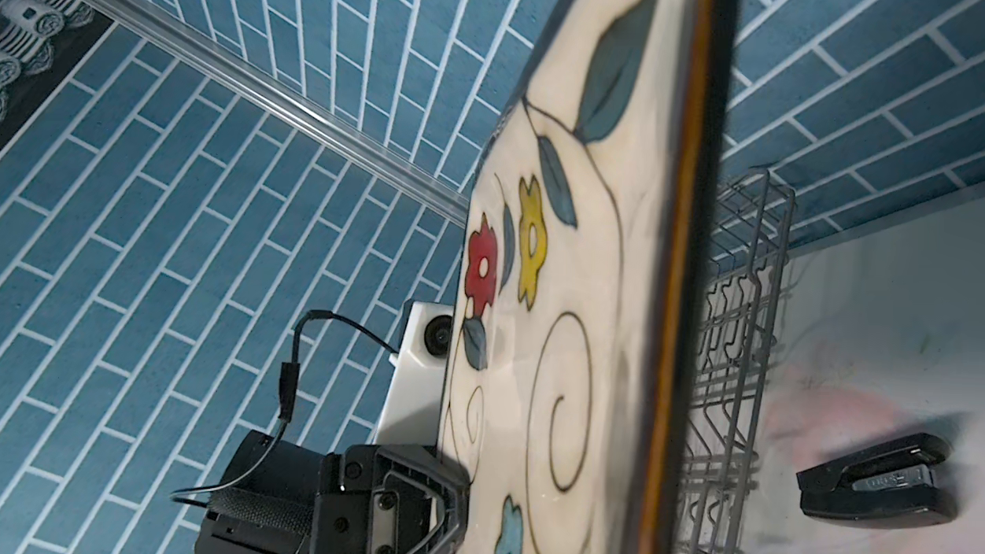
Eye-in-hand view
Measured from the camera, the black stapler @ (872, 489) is 36 cm away.
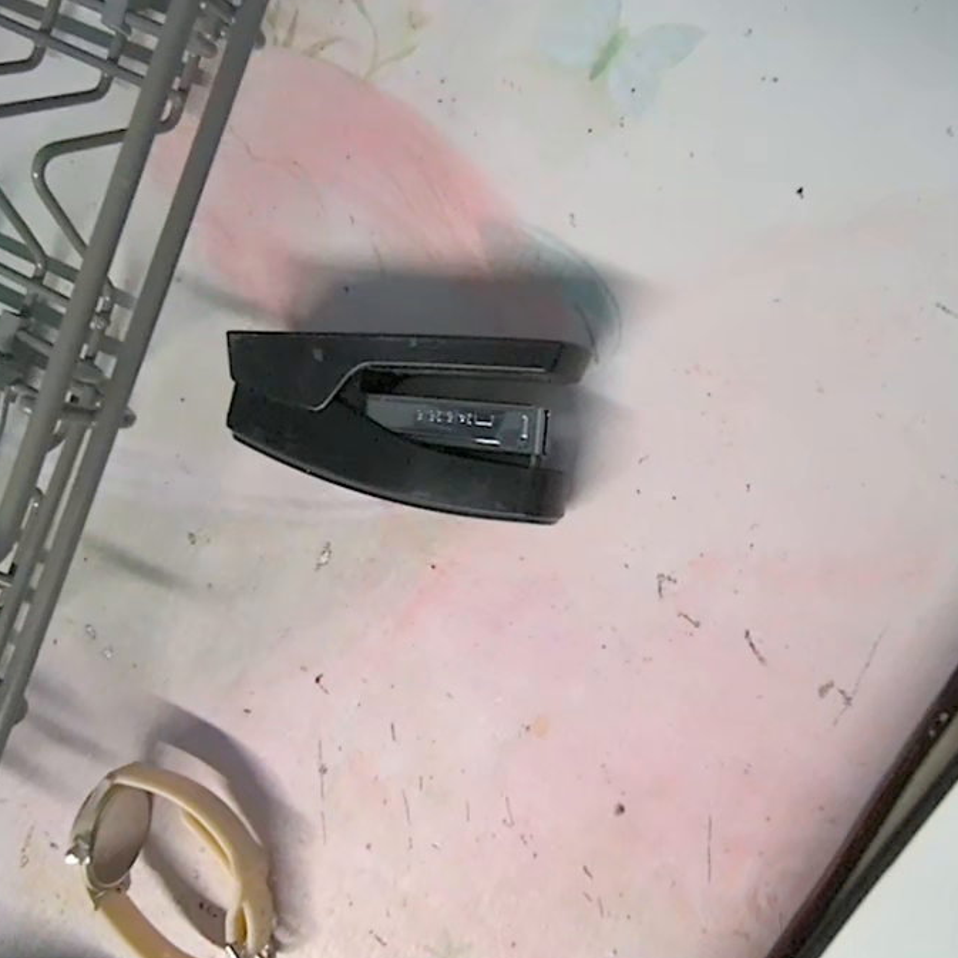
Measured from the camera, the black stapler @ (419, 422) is 27 cm away.
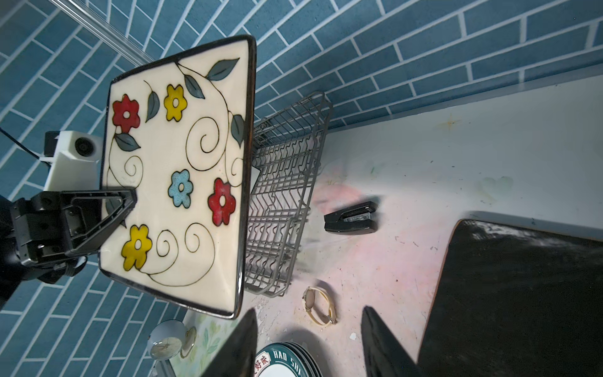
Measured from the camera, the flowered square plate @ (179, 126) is 20 cm away.
